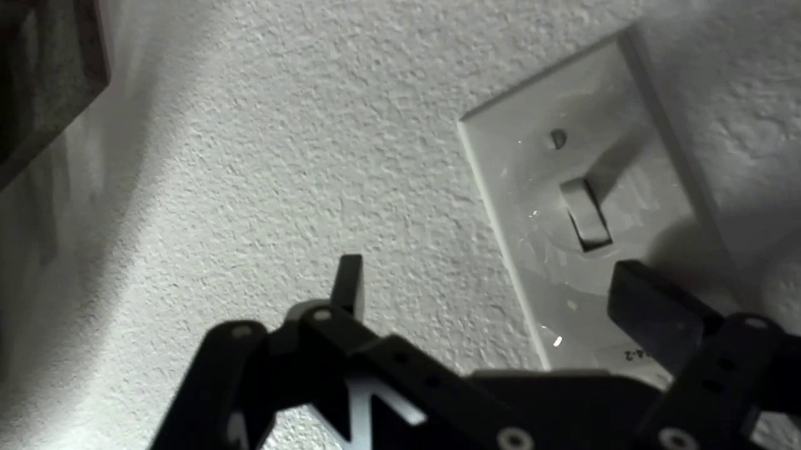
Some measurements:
Query: What's the biggest dimension of the light switch @ (x=585, y=212)?
Result: 0.026 metres
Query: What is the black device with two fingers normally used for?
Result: Gripping and moving things
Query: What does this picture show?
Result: A black robotic gripper is in front of a textured, pale wall with a light switch on it, and part of a dark object shows in the top left corner.
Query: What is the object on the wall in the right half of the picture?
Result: A light switch
